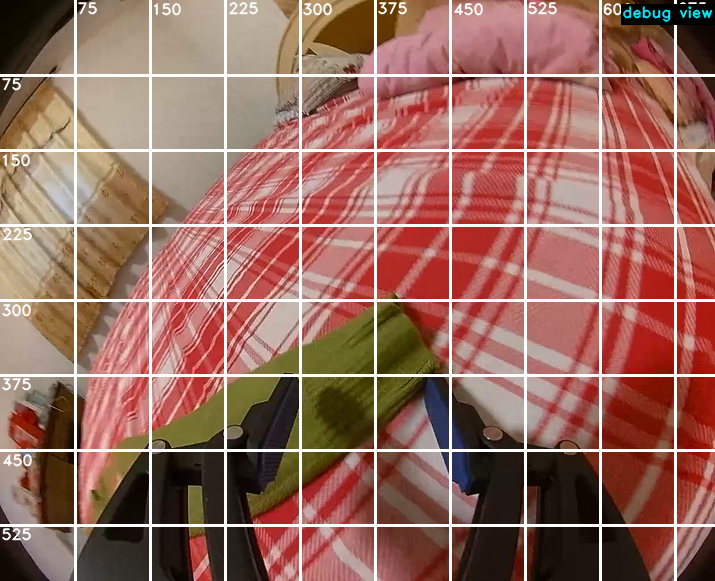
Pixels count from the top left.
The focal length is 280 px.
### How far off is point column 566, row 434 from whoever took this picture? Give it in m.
0.084

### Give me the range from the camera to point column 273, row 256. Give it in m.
0.288

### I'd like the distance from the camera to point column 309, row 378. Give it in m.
0.152

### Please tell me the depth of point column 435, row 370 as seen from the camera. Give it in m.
0.134

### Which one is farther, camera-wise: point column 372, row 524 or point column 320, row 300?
point column 320, row 300

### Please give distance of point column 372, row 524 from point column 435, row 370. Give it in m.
0.084

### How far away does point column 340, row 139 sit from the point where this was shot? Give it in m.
0.426

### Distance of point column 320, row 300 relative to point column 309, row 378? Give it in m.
0.071

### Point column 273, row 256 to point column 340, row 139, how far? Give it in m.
0.285

